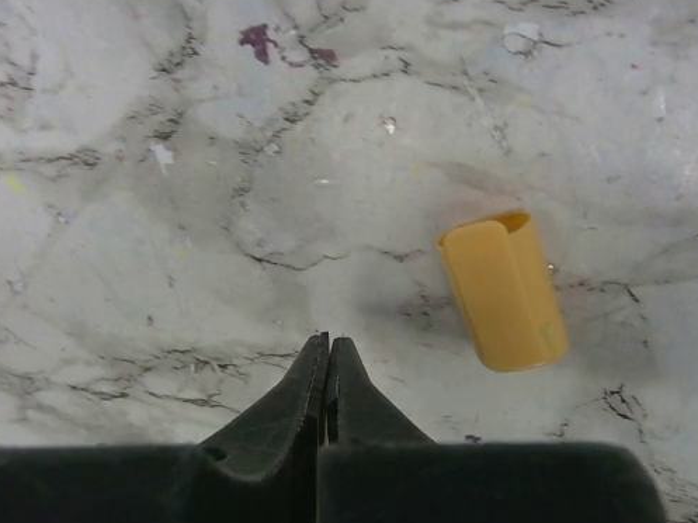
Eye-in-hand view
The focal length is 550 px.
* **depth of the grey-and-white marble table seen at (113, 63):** 6.0 inches
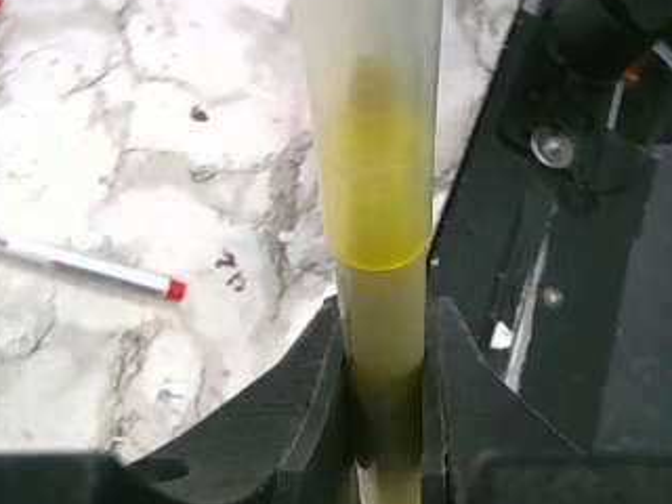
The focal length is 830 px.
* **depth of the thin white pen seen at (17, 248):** 14.5 inches
